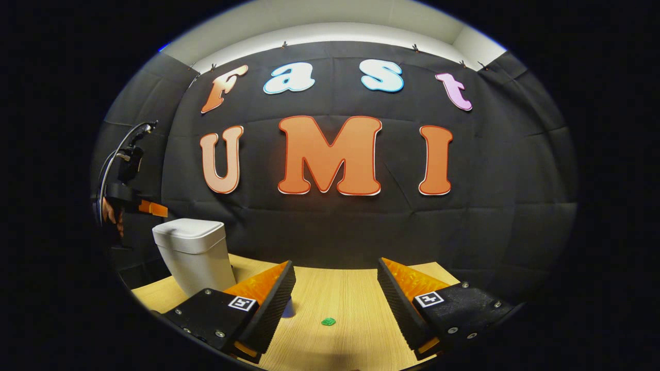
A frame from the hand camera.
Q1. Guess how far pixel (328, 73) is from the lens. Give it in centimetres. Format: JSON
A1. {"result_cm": 55.7}

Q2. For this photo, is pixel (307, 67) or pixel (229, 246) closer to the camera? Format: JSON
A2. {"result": "pixel (307, 67)"}

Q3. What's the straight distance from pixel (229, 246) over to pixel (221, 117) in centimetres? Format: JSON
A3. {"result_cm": 76.2}

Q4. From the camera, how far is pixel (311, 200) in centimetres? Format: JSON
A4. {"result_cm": 63.3}

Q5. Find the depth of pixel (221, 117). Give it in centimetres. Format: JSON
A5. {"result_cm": 62.0}

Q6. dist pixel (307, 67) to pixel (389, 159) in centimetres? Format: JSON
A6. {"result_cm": 63.9}

